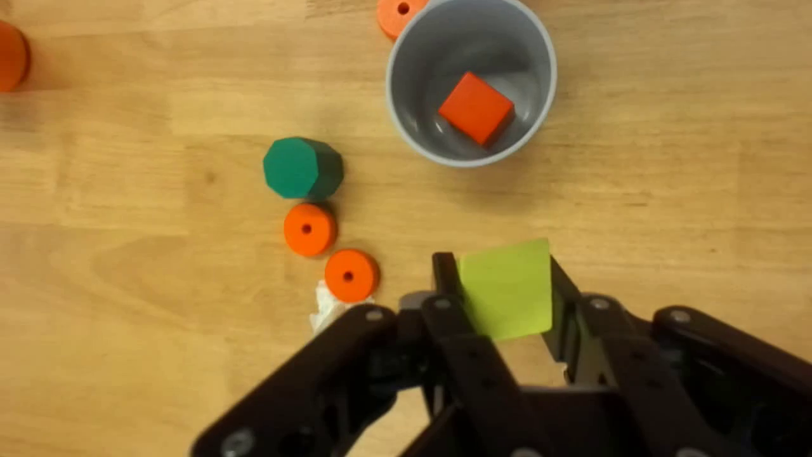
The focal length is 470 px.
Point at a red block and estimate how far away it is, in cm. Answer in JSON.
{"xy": [476, 109], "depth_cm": 25.6}
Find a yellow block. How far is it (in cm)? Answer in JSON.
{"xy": [510, 291], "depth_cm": 14.1}
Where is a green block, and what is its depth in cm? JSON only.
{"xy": [295, 168], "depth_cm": 28.4}
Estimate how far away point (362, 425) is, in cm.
11.4
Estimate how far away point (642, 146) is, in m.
0.27
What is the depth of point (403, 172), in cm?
30.6
